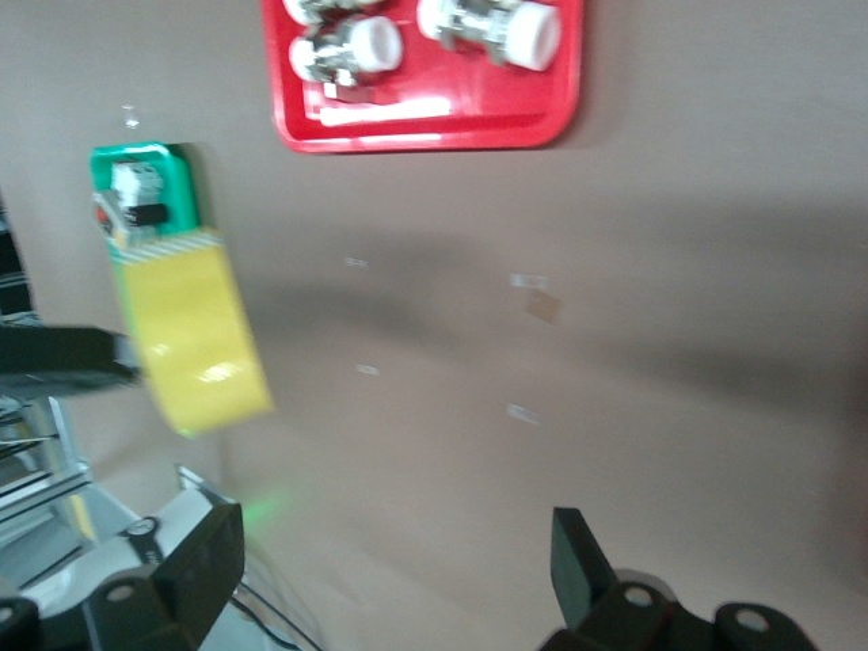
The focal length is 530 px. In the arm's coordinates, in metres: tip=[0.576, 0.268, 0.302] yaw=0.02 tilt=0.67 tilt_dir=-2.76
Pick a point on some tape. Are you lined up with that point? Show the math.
Tape: at (198, 341)
Where the gripper would land if lowered straight down: (661, 295)
Gap right in the image ≈ -0.194 m
Gap up in the image ≈ 0.004 m
Image right, in the arm's axes = (cos(yaw), sin(yaw)) = (cos(0.02), sin(0.02)) = (1.000, 0.020)
Image up, in the arm's axes = (-sin(yaw), cos(yaw)) = (-0.020, 1.000)
Move = gap right × image right + gap up × image up = -0.194 × (1.000, 0.020) + 0.004 × (-0.020, 1.000) = (-0.194, 0.000) m
Goal = tip + move = (0.576, 0.268) + (-0.194, 0.000) = (0.382, 0.268) m
Distance to move = √((-0.194)² + 0.000²) = 0.194 m
Lined up (within 0.02 m)? 0.194 ≥ 0.02, so no
